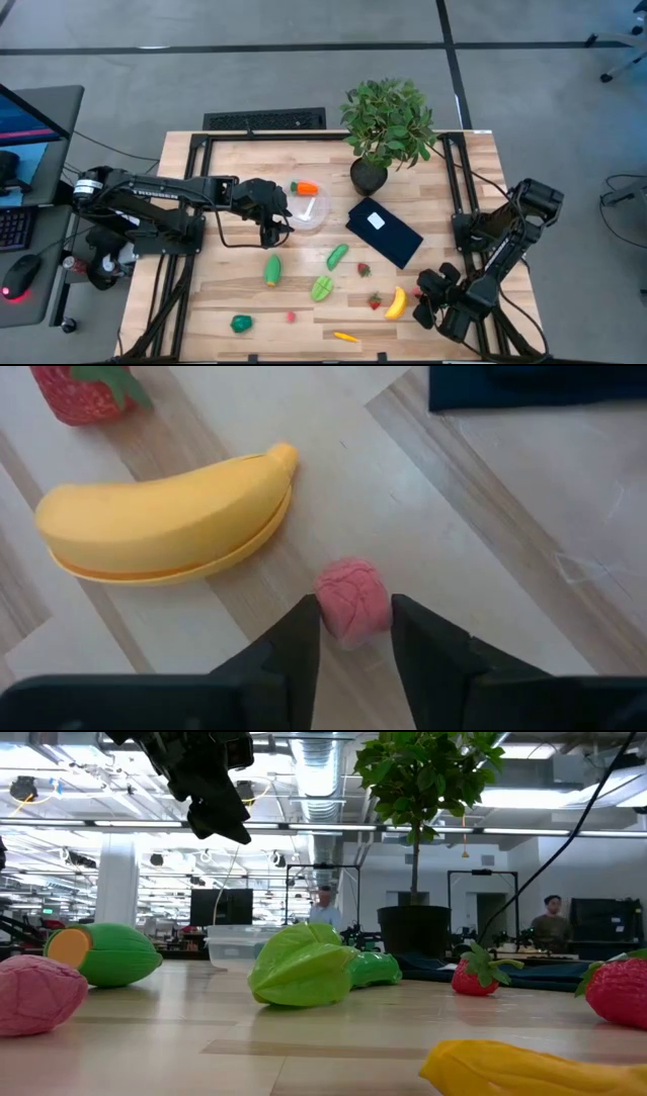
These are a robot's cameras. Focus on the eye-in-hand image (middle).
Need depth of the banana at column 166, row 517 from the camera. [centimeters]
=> 9.8 centimetres
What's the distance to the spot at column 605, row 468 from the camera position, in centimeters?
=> 11.7 centimetres
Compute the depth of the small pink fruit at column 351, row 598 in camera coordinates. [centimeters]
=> 10.0 centimetres
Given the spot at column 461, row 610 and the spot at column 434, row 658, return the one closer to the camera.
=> The spot at column 434, row 658
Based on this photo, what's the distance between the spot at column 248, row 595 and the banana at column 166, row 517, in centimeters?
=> 4.3 centimetres
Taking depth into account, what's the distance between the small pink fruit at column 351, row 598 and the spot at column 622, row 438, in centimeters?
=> 11.4 centimetres
